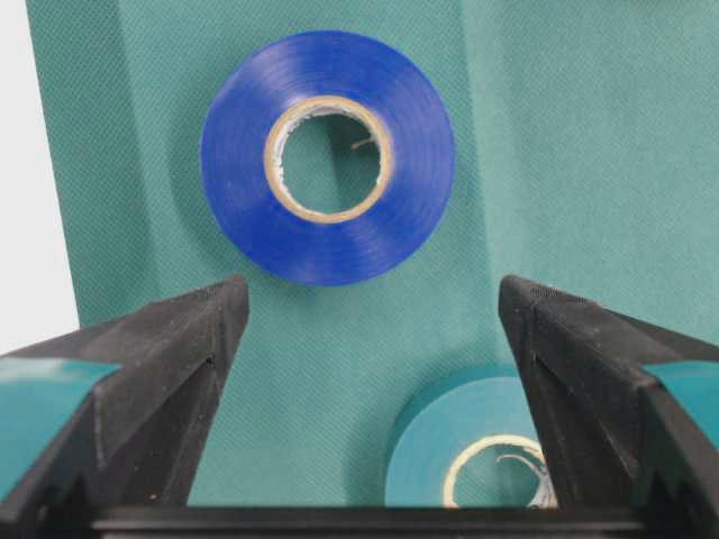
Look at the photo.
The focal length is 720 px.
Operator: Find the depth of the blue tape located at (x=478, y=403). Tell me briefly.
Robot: Approximately 21.4 centimeters.
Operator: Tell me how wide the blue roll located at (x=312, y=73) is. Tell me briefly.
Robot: Somewhere near 7.3 centimeters.
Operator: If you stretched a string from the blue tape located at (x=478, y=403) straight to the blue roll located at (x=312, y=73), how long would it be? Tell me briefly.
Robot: ~10.9 centimeters
